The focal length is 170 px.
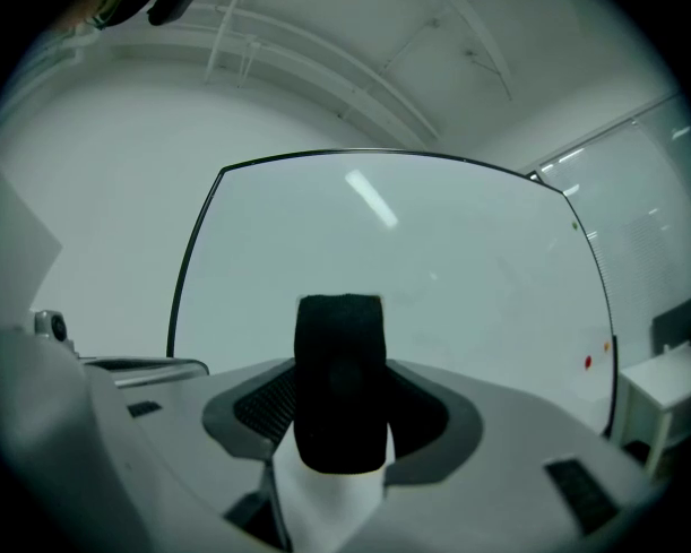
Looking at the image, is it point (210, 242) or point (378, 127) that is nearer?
point (210, 242)

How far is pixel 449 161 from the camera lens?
1.095ft

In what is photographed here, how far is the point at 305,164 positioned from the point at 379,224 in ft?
0.718

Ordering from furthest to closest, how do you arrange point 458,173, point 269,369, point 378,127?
point 378,127 → point 458,173 → point 269,369

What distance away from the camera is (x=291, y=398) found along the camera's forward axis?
8.9 centimetres

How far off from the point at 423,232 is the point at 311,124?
150.7 cm

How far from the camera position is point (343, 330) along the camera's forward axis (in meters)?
0.096

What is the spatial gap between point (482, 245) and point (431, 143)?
2.270 metres

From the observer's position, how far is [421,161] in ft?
1.076

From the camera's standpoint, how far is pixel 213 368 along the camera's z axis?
197 mm

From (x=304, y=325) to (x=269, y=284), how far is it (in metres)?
0.160

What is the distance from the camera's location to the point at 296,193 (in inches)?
11.58

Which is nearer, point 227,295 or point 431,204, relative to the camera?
point 227,295

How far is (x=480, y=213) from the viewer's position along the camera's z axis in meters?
0.280

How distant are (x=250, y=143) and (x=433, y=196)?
1.031 metres

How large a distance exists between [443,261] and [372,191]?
176 mm

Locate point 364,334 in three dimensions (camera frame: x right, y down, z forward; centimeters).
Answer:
(1.1, 3.4, 9.6)

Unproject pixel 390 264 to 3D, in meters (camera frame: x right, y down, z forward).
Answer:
(0.067, -0.018, 0.246)

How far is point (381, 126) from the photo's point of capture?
55.63 inches

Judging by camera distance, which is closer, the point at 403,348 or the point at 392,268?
the point at 403,348

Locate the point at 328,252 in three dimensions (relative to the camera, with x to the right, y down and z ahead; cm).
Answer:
(-2.5, -3.6, 25.3)

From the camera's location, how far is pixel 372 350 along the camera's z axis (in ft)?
0.311

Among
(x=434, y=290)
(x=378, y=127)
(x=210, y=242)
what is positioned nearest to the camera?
(x=434, y=290)
